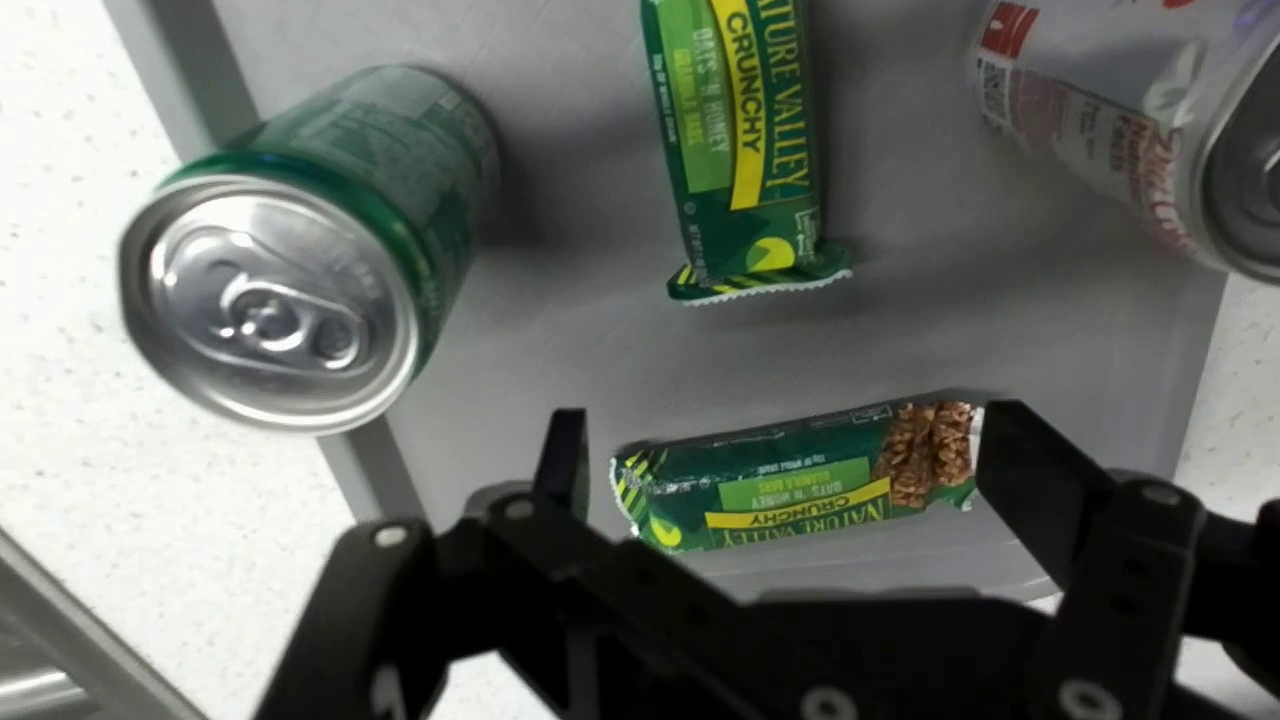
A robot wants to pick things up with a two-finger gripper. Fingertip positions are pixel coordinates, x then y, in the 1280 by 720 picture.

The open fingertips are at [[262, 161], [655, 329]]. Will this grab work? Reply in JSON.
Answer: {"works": false, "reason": "finger_hits_object"}

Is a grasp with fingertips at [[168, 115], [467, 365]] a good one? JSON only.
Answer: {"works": true}

